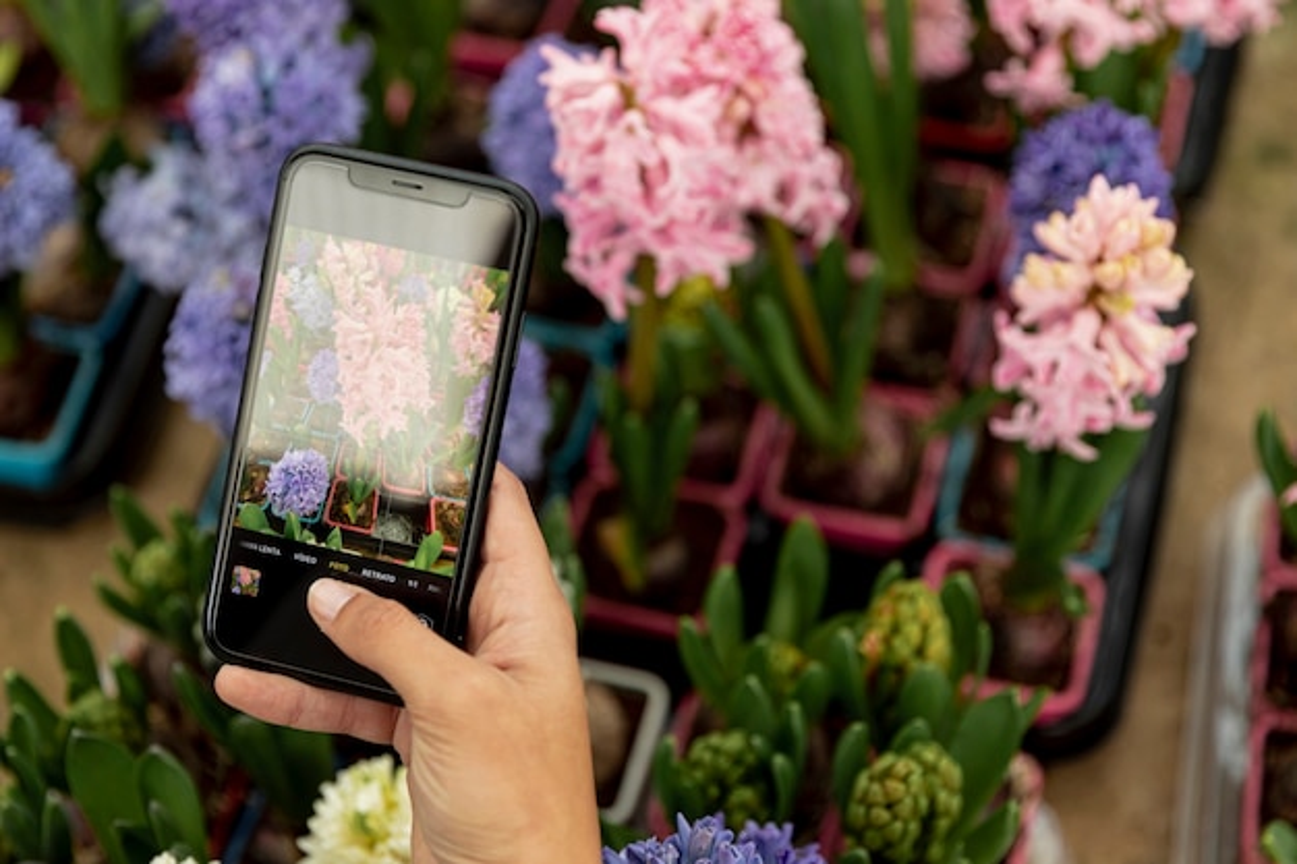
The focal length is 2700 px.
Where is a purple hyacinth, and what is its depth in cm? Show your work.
Pixel: (274, 104)
Edges: (210, 158), (365, 44)
Size in the image = sqrt((365 - 210)**2 + (158 - 44)**2) = 192 px
Real size ~ 7.9 cm
Distance from the camera = focal length * real size / size in the image = 2700 * 7.9 / 192 = 111.1 cm
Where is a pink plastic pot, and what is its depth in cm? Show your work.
Pixel: (1084, 628)
Edges: (939, 541), (1088, 678)
Size in the image = sqrt((1088 - 939)**2 + (678 - 541)**2) = 202 px
Real size ~ 8.6 cm
Distance from the camera = focal length * real size / size in the image = 2700 * 8.6 / 202 = 115.0 cm
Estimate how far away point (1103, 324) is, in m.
0.958
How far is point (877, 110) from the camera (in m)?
1.140
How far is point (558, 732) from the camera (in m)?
0.865
